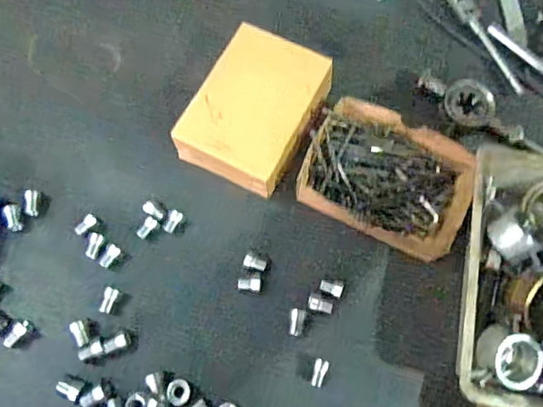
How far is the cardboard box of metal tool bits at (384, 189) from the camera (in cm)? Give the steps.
Edges: (310, 139), (466, 215)
Physical size ≈ 18.9 cm
Size in the image = √((466 − 310)² + (215 − 139)²) = 174 px
Focal length ≈ 490 px
Depth = focal length × physical size / size in the image = 490 × 18.9 / 174 = 53.2 cm
